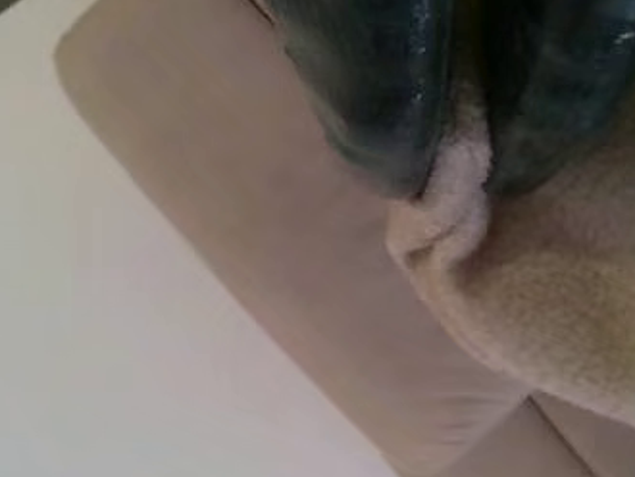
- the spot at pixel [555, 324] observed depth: 9.7 cm
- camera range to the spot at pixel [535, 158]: 7.7 cm
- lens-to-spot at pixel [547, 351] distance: 9.8 cm
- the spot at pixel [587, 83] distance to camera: 6.7 cm
